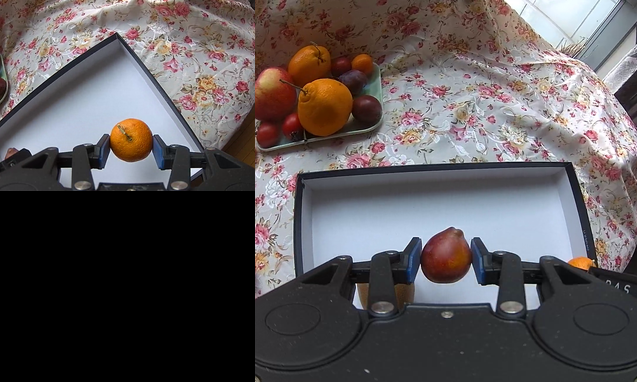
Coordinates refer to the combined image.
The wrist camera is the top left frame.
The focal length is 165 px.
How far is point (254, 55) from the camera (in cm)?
23.3
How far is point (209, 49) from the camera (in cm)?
23.8
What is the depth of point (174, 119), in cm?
20.9
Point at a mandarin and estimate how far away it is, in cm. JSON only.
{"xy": [131, 143], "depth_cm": 11.9}
